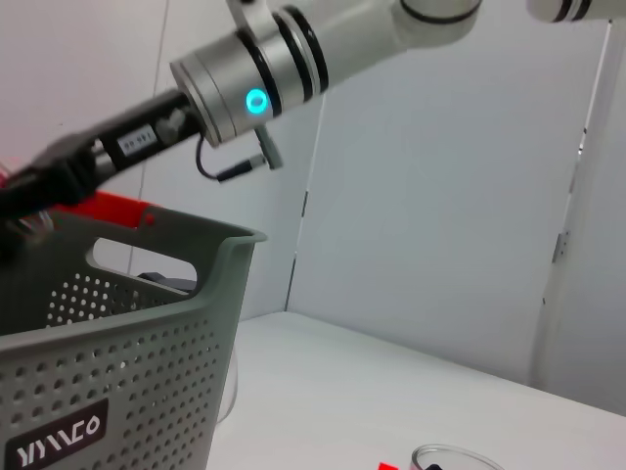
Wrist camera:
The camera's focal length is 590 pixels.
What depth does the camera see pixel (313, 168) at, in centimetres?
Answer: 99.5 cm
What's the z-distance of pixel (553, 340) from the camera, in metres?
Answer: 0.871 m
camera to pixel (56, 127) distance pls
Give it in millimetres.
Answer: 543 mm
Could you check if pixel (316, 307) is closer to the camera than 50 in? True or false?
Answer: true
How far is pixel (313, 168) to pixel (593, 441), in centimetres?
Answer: 56.2 cm
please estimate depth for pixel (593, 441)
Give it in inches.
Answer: 27.0 in
